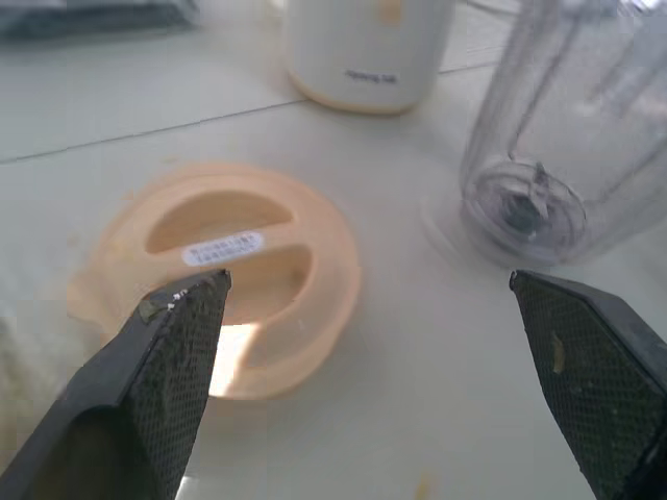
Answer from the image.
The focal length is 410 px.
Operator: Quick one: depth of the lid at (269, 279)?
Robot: 20.4 cm.
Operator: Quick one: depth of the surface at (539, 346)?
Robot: 8.6 cm.
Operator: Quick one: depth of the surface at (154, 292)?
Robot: 7.7 cm.
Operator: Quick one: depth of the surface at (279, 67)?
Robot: 35.3 cm.
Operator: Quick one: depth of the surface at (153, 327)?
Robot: 6.6 cm.
